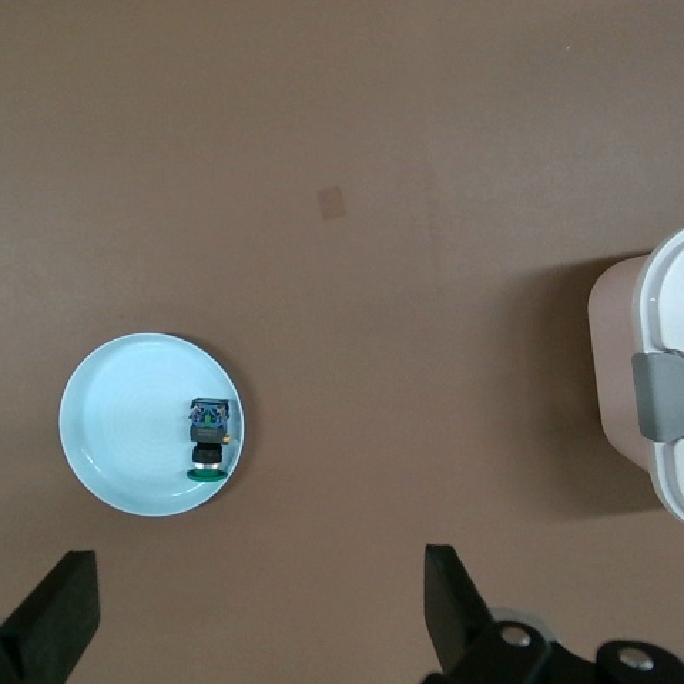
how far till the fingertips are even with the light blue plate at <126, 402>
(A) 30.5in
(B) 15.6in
B
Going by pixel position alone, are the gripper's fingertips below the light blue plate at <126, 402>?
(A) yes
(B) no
A
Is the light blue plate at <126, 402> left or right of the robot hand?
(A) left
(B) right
A
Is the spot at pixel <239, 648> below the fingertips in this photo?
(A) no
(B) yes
B
